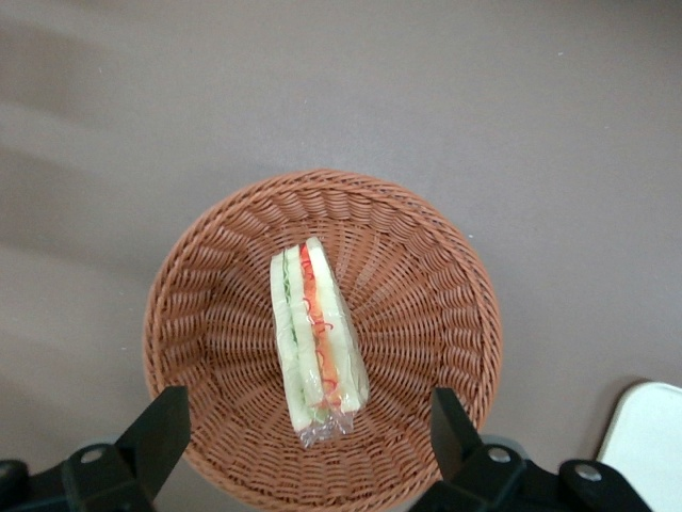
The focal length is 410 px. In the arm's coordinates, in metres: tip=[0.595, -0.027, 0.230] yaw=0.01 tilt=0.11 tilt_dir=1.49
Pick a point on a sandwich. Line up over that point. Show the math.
Sandwich: at (315, 336)
Going straight down, the gripper lands at: (324, 324)
Offset right in the picture ≈ -0.006 m
Offset up in the picture ≈ -0.008 m
Picture right, in the arm's axes = (cos(yaw), sin(yaw)) = (cos(0.01), sin(0.01)) = (1.000, 0.010)
Picture up, in the arm's axes = (-sin(yaw), cos(yaw)) = (-0.010, 1.000)
Move = offset right × picture right + offset up × picture up = -0.006 × (1.000, 0.010) + (-0.008) × (-0.010, 1.000) = (-0.006, -0.008) m
Target = tip + move = (0.595, -0.027) + (-0.006, -0.008) = (0.589, -0.035) m
Distance to move = √((-0.006)² + (-0.008)²) = 0.010 m
Lined up already (within 0.02 m)? 0.010 < 0.02, so yes
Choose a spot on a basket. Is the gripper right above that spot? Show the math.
Basket: at (426, 288)
Going straight down, the gripper lands at: (324, 324)
Offset right in the picture ≈ 0.090 m
Offset up in the picture ≈ 0.013 m
Picture right, in the arm's axes = (cos(yaw), sin(yaw)) = (cos(0.01), sin(0.01)) = (1.000, 0.010)
Picture up, in the arm's axes = (-sin(yaw), cos(yaw)) = (-0.010, 1.000)
Move = offset right × picture right + offset up × picture up = 0.090 × (1.000, 0.010) + 0.013 × (-0.010, 1.000) = (0.090, 0.014) m
Target = tip + move = (0.595, -0.027) + (0.090, 0.014) = (0.685, -0.013) m
Distance to move = √(0.090² + 0.014²) = 0.091 m
Lined up (within 0.02 m)? 0.091 ≥ 0.02, so no
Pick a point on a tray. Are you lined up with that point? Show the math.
Tray: at (650, 437)
Going straight down, the gripper lands at: (324, 324)
Offset right in the picture ≈ 0.314 m
Offset up in the picture ≈ -0.138 m
Picture right, in the arm's axes = (cos(yaw), sin(yaw)) = (cos(0.01), sin(0.01)) = (1.000, 0.010)
Picture up, in the arm's axes = (-sin(yaw), cos(yaw)) = (-0.010, 1.000)
Move = offset right × picture right + offset up × picture up = 0.314 × (1.000, 0.010) + (-0.138) × (-0.010, 1.000) = (0.315, -0.135) m
Target = tip + move = (0.595, -0.027) + (0.315, -0.135) = (0.910, -0.162) m
Distance to move = √(0.315² + (-0.135)²) = 0.343 m
Lined up (within 0.02 m)? 0.343 ≥ 0.02, so no
